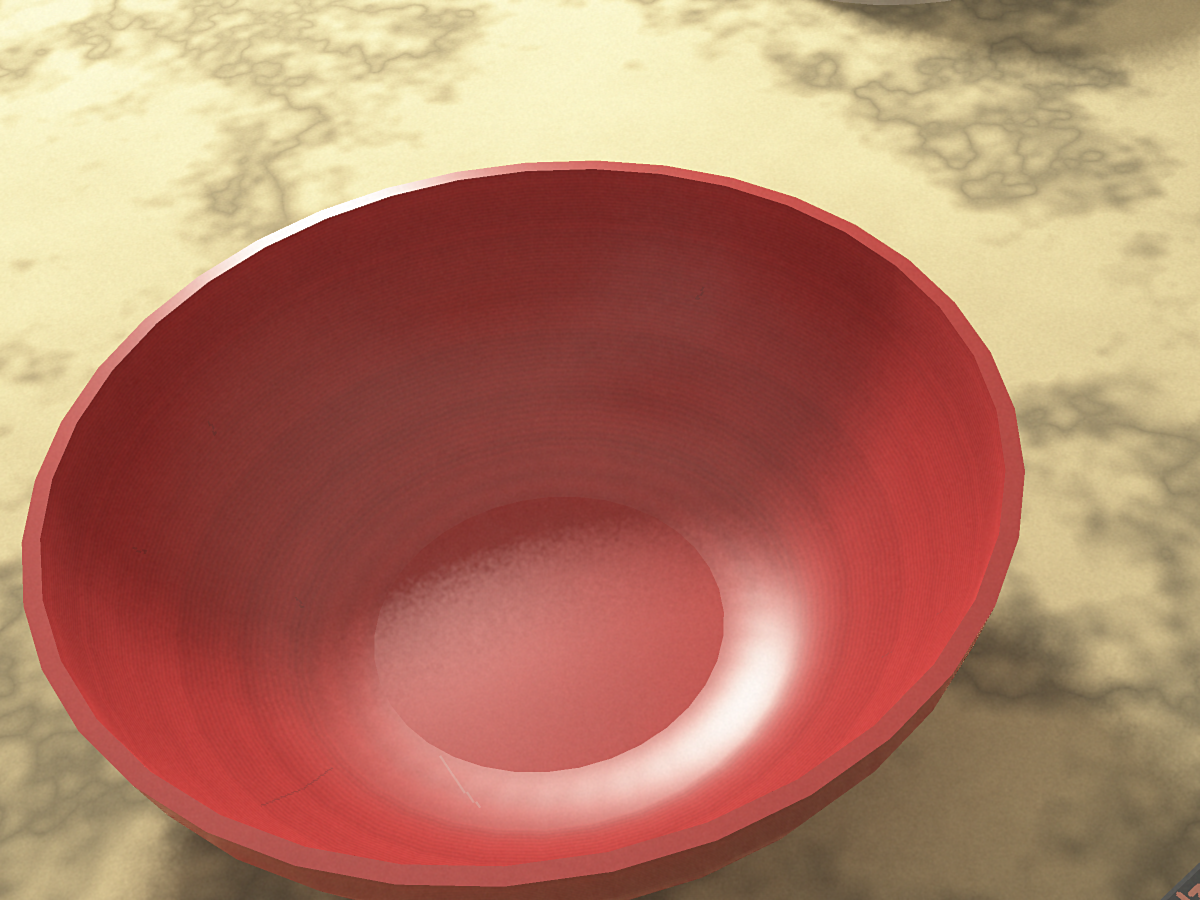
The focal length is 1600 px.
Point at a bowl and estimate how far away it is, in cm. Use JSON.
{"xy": [524, 532], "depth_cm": 31.7}
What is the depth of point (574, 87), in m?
0.439
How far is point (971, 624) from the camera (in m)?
0.232
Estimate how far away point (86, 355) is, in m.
0.375
